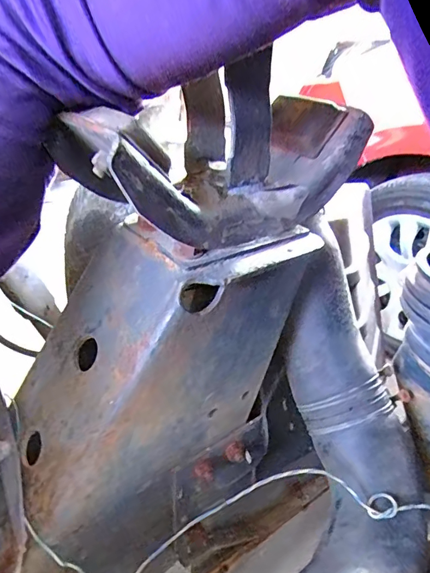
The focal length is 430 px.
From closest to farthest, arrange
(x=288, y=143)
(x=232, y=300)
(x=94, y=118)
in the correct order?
(x=94, y=118), (x=232, y=300), (x=288, y=143)

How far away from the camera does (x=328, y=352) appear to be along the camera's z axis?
0.366 metres

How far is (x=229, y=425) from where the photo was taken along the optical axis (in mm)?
361

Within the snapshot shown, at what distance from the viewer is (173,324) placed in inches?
10.61

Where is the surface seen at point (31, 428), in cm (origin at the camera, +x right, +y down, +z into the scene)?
(-13.6, 10.5, 32.2)

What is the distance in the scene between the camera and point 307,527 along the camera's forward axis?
55.3cm

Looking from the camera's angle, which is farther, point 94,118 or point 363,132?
point 363,132

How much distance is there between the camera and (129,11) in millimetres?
207

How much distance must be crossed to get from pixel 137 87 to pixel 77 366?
0.189 metres

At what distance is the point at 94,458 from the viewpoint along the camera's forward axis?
0.920 ft

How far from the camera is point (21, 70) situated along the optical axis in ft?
0.700

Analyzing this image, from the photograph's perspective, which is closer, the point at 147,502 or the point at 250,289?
the point at 250,289

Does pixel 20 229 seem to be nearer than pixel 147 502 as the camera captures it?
Yes

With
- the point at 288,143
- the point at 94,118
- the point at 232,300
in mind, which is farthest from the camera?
the point at 288,143

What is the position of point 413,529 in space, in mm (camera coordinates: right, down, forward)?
(148, 181, 324)

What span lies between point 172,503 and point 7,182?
0.278 meters

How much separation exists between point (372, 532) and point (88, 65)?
35.7cm

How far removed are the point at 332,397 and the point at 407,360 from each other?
0.306 ft

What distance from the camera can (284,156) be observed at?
0.333 meters

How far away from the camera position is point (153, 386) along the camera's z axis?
28.4cm

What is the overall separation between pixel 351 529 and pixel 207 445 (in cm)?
12.4

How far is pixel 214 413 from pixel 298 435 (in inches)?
6.45

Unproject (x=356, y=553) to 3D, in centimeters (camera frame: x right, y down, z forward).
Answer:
(9.9, 18.7, 30.4)
